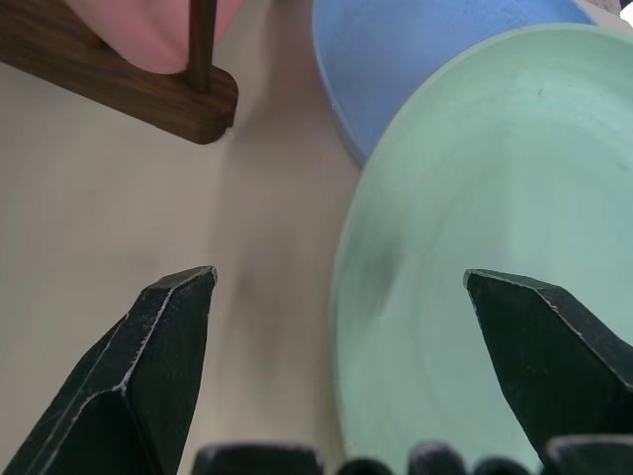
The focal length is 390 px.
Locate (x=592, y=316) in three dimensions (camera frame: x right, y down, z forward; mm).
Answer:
(51, 14, 69)

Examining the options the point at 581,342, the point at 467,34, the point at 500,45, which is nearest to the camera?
the point at 581,342

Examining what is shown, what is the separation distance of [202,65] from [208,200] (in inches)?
1.87

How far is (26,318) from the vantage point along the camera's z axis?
0.112m

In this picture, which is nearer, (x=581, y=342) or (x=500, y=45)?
(x=581, y=342)

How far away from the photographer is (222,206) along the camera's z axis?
143mm

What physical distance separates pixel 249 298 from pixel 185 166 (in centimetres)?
5.5

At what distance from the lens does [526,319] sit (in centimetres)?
7.8

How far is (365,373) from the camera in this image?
123mm

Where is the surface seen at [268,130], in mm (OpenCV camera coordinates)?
(-17, -44, 161)

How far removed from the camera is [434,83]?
0.401ft

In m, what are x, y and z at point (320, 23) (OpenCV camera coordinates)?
(0.005, -0.094, 0.169)

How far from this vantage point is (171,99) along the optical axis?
0.464 feet

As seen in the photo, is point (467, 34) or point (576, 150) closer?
point (576, 150)

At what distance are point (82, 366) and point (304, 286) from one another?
0.271 ft

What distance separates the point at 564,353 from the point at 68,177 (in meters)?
0.145

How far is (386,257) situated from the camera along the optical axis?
129 mm

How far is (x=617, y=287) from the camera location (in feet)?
0.486

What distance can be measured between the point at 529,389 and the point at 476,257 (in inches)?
2.44

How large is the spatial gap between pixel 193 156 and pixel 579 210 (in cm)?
15.3

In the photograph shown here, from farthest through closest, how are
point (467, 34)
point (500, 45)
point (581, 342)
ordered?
point (467, 34)
point (500, 45)
point (581, 342)

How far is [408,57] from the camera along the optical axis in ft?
0.642

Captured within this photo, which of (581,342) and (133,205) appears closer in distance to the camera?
(581,342)
